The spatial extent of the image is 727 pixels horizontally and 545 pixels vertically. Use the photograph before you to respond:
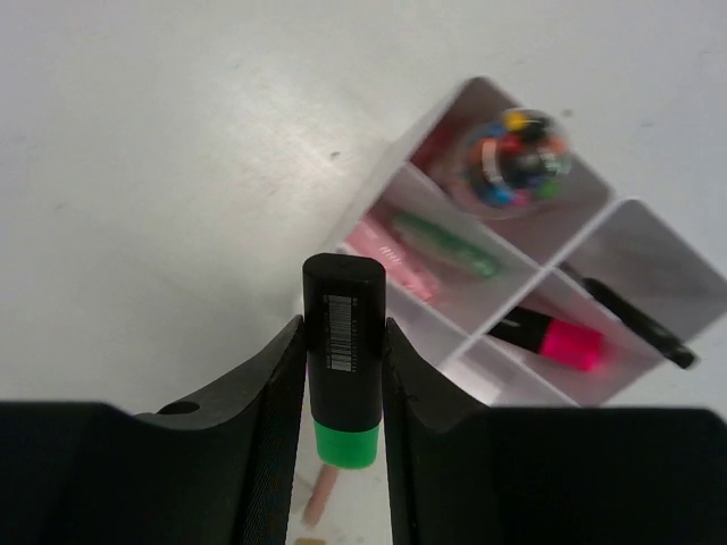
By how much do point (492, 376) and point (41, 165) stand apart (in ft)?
1.17

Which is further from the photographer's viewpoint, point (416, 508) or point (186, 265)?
point (186, 265)

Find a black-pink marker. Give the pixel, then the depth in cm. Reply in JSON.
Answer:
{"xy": [548, 336], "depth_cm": 29.9}

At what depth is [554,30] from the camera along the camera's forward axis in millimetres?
340

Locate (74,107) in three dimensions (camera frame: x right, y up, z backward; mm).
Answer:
(-190, 113, -288)

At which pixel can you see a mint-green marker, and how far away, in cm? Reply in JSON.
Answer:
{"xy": [449, 249], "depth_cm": 28.4}

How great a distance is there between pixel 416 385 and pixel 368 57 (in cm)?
29.1

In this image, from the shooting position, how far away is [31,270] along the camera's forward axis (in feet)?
0.96

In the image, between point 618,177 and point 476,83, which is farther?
point 618,177

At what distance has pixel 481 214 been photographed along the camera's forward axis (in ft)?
0.70

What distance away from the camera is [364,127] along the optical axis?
1.059 feet

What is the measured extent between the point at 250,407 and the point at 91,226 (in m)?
0.28

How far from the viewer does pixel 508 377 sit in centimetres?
35.8

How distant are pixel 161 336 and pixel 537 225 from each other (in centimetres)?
26.0

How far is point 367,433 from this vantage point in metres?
0.16

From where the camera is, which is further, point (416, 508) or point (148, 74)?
point (148, 74)

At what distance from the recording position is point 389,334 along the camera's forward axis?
12.9 cm

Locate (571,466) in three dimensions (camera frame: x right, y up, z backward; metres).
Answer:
(0.015, -0.013, -0.031)

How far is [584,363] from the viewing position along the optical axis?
0.953 feet

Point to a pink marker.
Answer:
(386,256)
